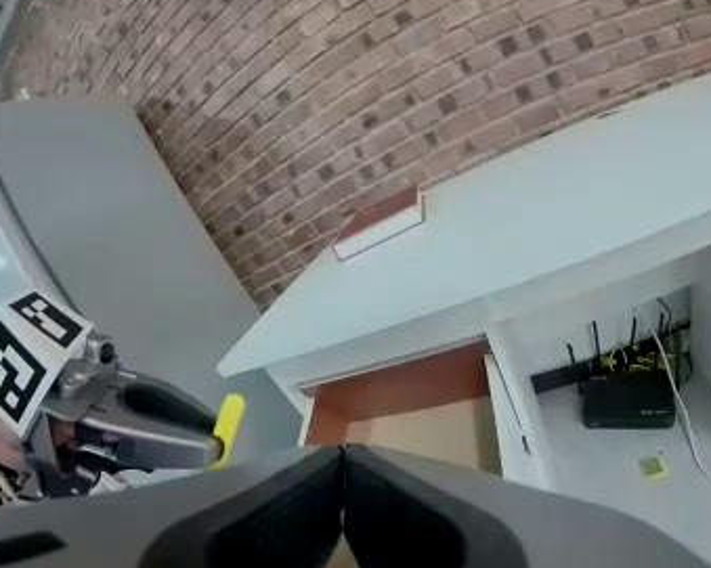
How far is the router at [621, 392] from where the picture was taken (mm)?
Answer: 717 mm
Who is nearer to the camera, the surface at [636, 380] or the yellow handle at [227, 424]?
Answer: The yellow handle at [227, 424]
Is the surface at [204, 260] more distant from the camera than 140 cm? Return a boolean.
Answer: False
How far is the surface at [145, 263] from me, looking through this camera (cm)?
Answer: 73.7 cm
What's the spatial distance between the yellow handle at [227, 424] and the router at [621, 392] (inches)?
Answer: 39.6 in
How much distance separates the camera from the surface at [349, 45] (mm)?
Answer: 697 mm
